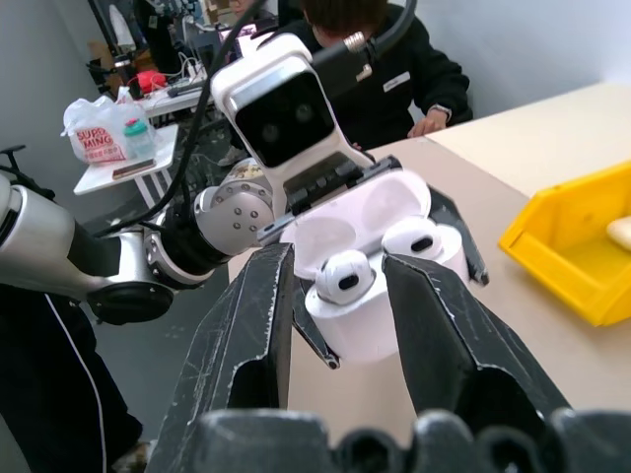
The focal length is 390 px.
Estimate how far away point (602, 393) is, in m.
0.263
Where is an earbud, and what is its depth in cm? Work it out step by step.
Location: (345, 278)
Edges: (316, 291), (370, 266)
Apparent span = sqrt((370 - 316)^2 + (291 - 266)^2) = 60 px
True span ≈ 1.9 cm
Distance = focal length * true span / apparent span = 390 * 1.9 / 60 = 12.3 cm
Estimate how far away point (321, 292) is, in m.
0.122
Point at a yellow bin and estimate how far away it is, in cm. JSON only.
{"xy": [557, 238], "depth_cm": 37.2}
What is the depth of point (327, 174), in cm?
18.1
